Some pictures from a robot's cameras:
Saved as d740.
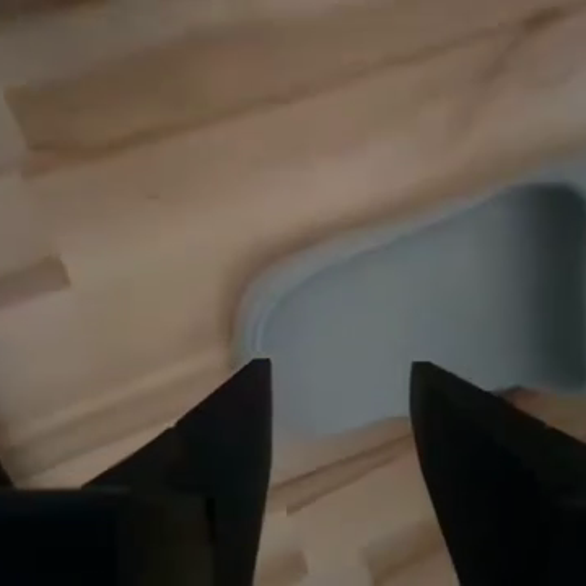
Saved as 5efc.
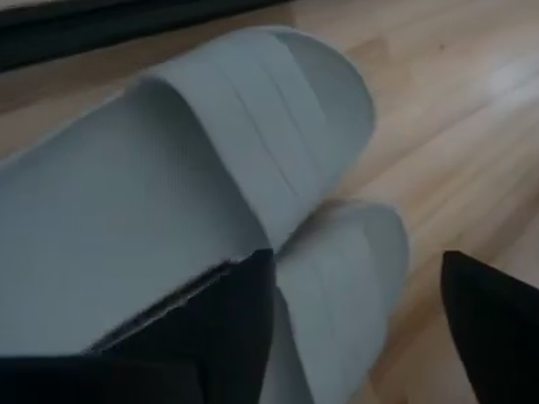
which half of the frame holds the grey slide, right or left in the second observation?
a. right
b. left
b
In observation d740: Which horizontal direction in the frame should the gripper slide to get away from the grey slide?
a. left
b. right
a
